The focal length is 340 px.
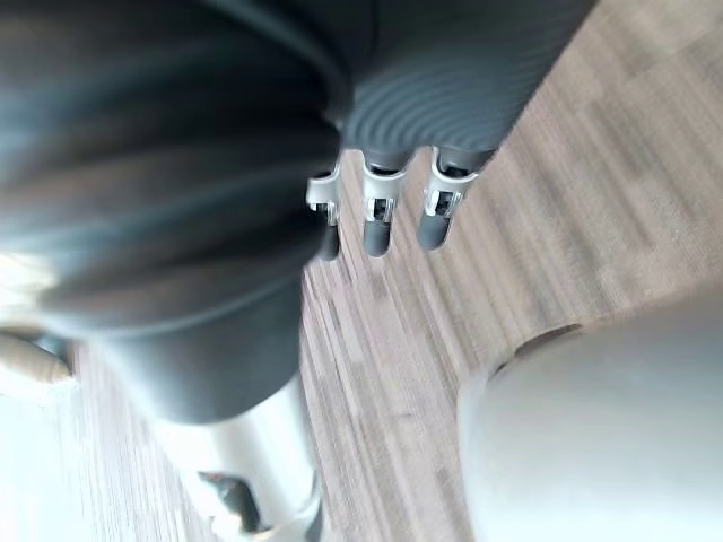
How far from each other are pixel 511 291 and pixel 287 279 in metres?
0.533

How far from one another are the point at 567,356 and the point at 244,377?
14.7cm

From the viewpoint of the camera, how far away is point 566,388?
0.471 ft

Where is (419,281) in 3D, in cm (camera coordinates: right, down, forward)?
(11.9, -0.6, 61.9)

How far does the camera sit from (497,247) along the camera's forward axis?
0.543 m

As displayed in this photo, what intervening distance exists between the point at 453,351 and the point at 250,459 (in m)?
0.538

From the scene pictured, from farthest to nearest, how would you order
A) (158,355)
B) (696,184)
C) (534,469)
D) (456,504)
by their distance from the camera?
(456,504) → (696,184) → (534,469) → (158,355)

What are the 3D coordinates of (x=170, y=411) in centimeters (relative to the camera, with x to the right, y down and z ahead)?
(-3.4, 2.4, 6.4)

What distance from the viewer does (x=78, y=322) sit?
0.050 m

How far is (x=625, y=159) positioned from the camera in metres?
0.460

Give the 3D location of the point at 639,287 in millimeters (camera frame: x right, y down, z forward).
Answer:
(371, 3, 444)

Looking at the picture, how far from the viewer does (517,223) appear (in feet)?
1.735

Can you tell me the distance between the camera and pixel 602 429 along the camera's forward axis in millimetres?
125

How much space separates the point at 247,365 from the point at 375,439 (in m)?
0.659

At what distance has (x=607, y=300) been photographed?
0.463 m

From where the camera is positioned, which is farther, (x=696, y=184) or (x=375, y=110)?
(x=696, y=184)

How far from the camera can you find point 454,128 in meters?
0.080

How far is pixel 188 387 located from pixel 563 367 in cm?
15.3

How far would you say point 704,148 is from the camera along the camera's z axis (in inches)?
16.38

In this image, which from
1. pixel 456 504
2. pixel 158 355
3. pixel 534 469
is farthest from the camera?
pixel 456 504

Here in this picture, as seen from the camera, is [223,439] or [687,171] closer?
[223,439]

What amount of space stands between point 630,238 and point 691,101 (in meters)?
0.186

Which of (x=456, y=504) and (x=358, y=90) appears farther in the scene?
(x=456, y=504)
